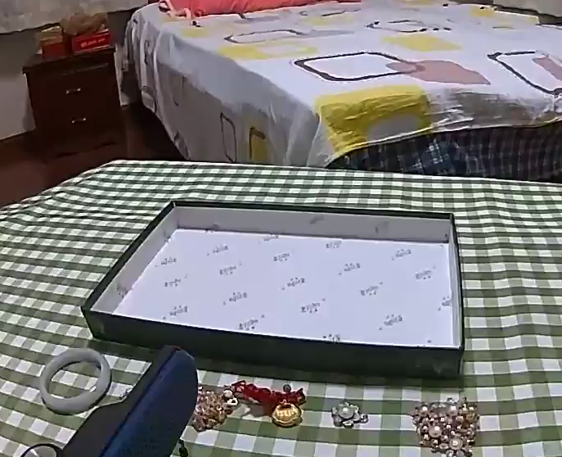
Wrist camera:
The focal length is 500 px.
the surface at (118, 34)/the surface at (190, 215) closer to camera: The surface at (190, 215)
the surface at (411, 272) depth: 19.3 inches
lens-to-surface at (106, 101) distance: 90.3 inches
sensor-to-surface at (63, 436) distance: 13.7 inches
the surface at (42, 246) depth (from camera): 23.8 inches
